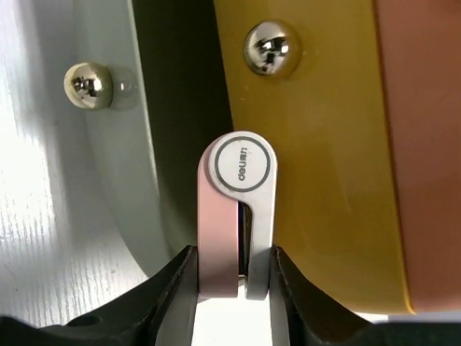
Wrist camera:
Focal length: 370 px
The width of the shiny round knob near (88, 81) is 22 mm.
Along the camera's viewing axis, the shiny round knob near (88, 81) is 168 mm out.
